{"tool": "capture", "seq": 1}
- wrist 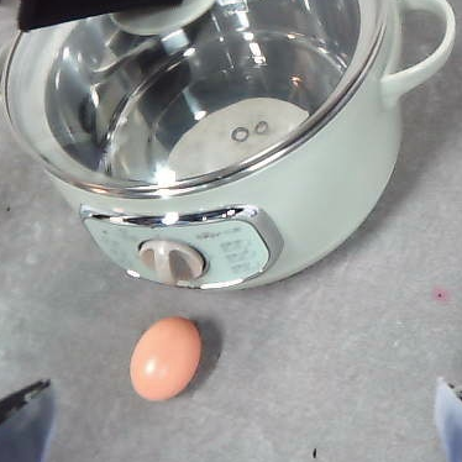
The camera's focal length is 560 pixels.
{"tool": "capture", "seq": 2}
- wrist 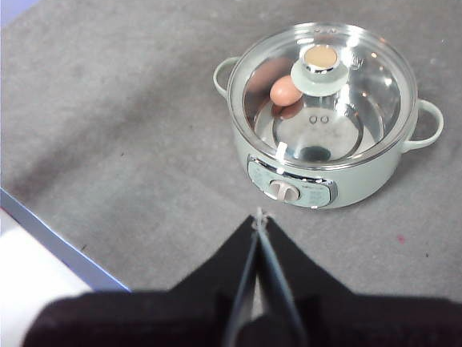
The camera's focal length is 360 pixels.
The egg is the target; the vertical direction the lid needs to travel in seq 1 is down.
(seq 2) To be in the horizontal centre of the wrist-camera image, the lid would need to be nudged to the left.
